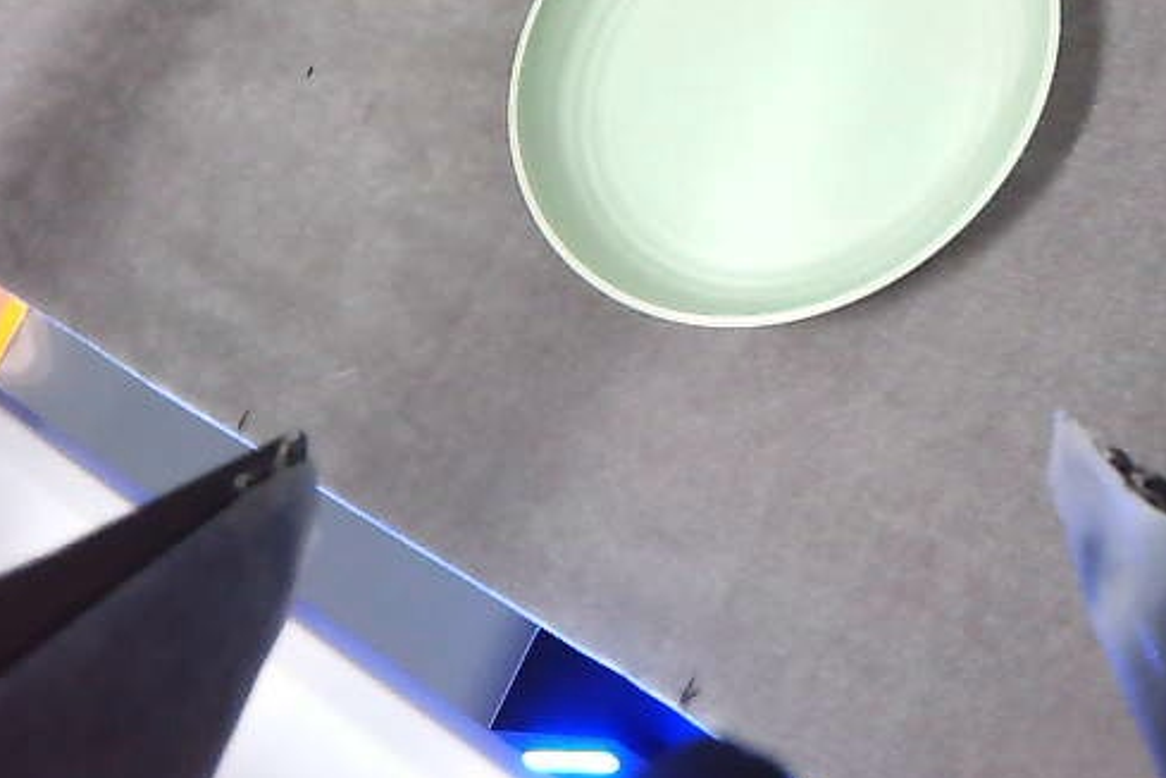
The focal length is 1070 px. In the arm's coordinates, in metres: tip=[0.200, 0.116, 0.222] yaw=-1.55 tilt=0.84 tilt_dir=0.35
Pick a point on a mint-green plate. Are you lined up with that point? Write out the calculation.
Mint-green plate: pixel (790, 44)
Spot straight below the gripper: (934, 617)
Gap right in the picture ≈ -0.033 m
Gap up in the picture ≈ 0.196 m
Picture right, in the arm's axes = (cos(yaw), sin(yaw)) = (cos(-1.55), sin(-1.55)) = (0.021, -1.000)
Picture up, in the arm's axes = (-sin(yaw), cos(yaw)) = (1.000, 0.021)
Move = gap right · picture right + gap up · picture up = -0.033 · (0.021, -1.000) + 0.196 · (1.000, 0.021) = (0.195, 0.037) m
Goal = tip + move = (0.200, 0.116) + (0.195, 0.037) = (0.395, 0.153) m
Distance to move = √(0.195² + 0.037²) = 0.198 m
Lined up (within 0.02 m)? 0.198 ≥ 0.02, so no
